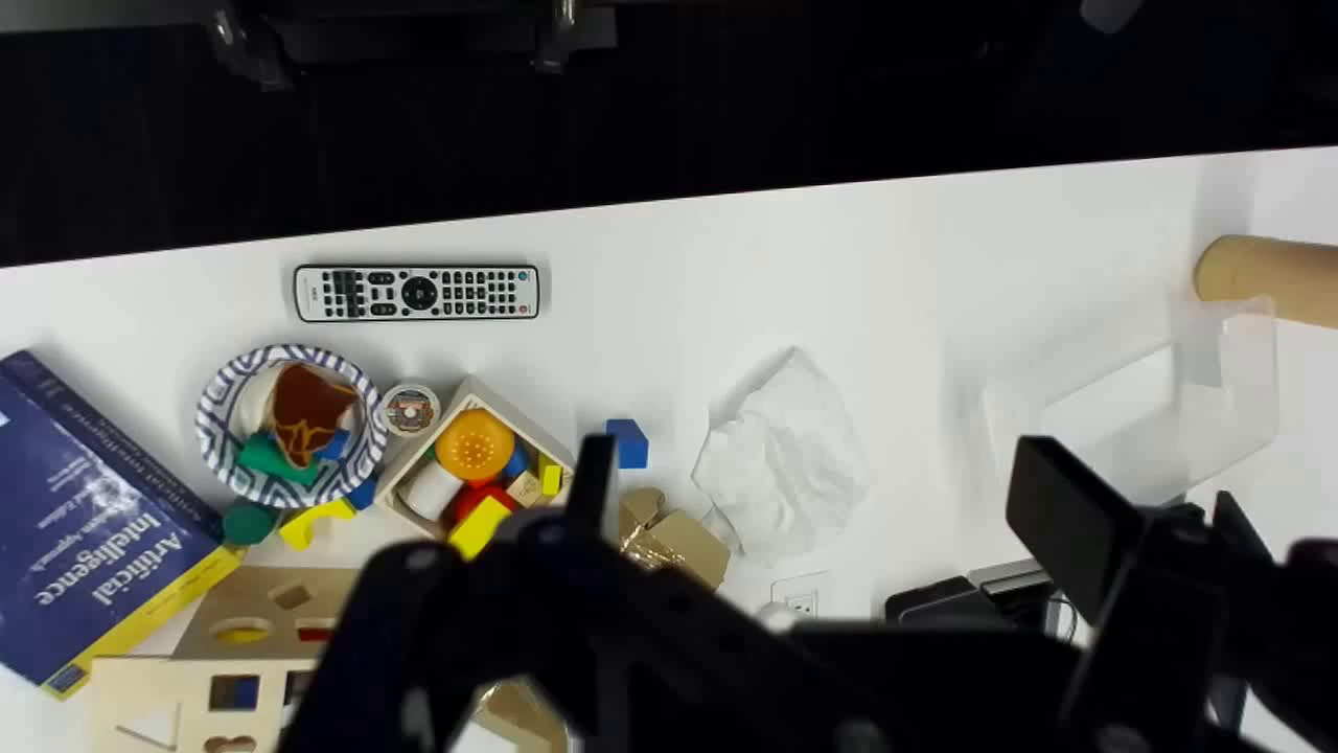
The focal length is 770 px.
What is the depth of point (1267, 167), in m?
0.898
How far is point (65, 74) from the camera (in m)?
1.190
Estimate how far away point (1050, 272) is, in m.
0.856
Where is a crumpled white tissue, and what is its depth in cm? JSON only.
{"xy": [784, 460], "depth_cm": 83.0}
